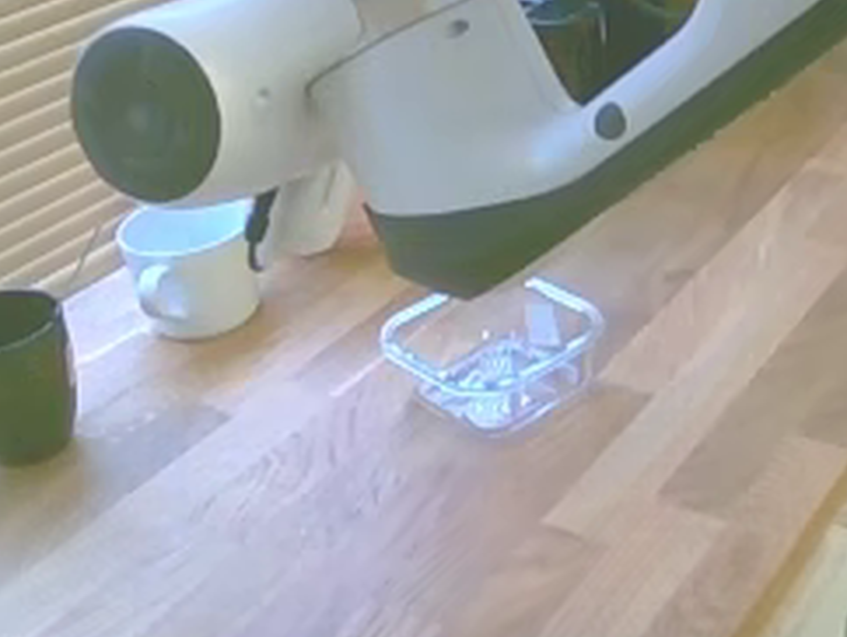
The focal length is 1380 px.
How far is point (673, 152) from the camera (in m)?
0.519
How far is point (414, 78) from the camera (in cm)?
54.8
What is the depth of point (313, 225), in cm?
74.2
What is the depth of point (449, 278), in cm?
57.0
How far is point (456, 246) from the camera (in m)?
0.556
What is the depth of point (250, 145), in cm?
54.3
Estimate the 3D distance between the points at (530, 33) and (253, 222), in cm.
21.1
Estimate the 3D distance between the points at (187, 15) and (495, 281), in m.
0.161
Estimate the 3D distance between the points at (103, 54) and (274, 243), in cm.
21.0
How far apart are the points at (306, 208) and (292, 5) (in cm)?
20.1
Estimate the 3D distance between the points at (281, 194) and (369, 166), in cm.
16.3
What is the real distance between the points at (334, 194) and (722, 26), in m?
0.340
